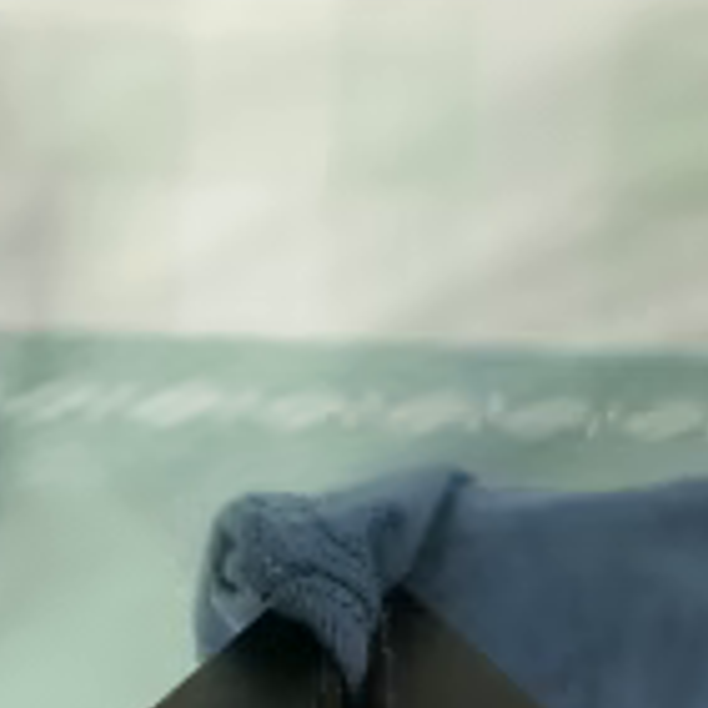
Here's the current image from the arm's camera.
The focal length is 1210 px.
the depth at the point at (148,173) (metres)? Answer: 0.331 metres
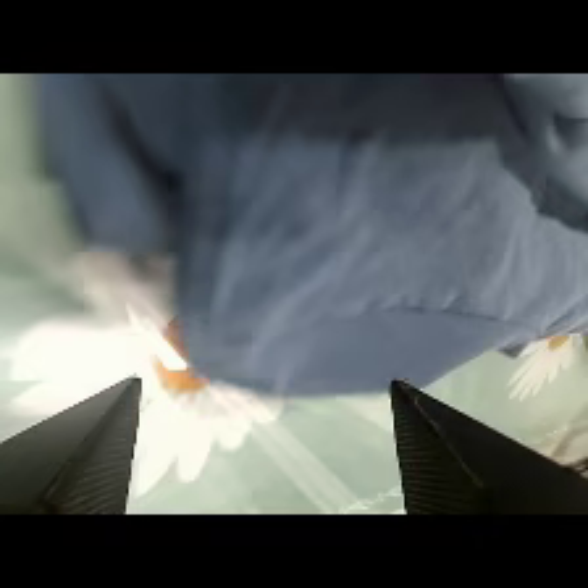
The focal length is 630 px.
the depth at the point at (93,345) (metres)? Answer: 0.178 metres
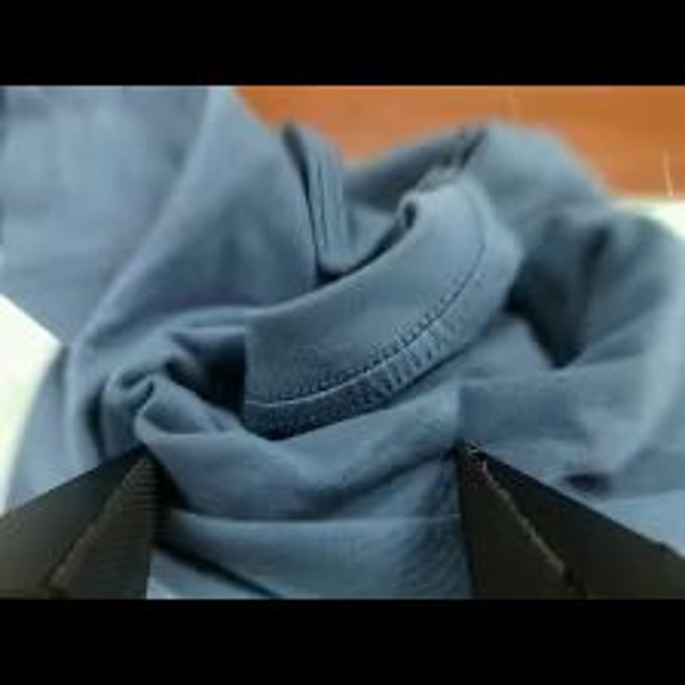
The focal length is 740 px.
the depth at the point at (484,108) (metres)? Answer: 0.268 metres
